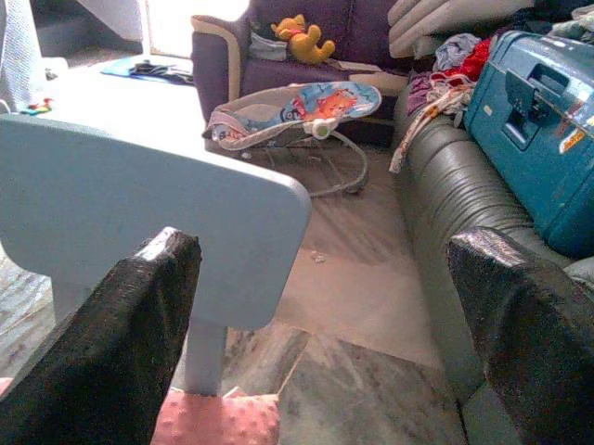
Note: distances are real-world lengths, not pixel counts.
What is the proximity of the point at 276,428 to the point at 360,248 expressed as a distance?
819 millimetres

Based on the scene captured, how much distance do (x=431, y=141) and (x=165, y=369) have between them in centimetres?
109.5

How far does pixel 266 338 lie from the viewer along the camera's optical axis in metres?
0.935

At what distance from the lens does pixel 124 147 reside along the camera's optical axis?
35.6 cm

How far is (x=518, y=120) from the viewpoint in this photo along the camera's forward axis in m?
0.770

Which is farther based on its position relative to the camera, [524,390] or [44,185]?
[44,185]

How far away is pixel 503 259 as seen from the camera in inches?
3.16

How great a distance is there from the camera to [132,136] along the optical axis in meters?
0.365

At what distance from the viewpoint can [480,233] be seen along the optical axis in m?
0.097

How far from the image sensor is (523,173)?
28.26 inches

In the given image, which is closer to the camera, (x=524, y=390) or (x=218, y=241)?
(x=524, y=390)

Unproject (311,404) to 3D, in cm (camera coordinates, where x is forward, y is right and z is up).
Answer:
(81.6, 2.9, -41.2)

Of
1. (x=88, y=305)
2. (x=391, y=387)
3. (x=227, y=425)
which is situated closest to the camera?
(x=88, y=305)

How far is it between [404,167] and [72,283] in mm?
1032

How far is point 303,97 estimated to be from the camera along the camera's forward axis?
1.556 metres

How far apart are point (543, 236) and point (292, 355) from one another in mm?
588

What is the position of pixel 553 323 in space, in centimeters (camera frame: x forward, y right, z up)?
(6.4, 4.4, -1.8)

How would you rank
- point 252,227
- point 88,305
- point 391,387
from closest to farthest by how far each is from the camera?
point 88,305 → point 252,227 → point 391,387

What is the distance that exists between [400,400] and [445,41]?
1.196 metres

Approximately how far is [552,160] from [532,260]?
0.687 meters

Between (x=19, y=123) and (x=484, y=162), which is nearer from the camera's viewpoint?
(x=19, y=123)

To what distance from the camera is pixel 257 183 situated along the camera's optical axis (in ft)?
1.136

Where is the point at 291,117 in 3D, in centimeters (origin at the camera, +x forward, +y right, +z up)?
(151.8, -2.6, 40.1)
